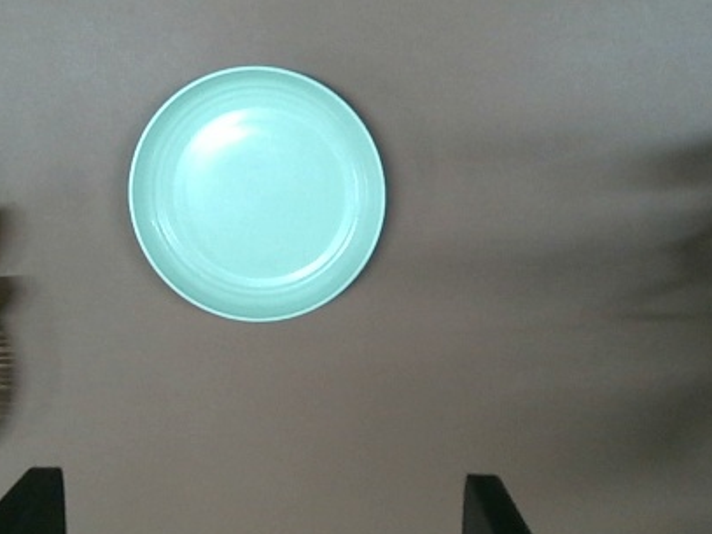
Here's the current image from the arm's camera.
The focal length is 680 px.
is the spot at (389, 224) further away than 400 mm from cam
Yes
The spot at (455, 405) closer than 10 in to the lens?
No
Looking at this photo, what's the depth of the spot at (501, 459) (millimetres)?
612 mm, roughly.
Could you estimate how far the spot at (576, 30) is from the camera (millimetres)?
That's 529 mm.
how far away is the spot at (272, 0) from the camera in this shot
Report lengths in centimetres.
Depth: 50.9 cm.
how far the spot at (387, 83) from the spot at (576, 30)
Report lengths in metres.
approx 0.150 m
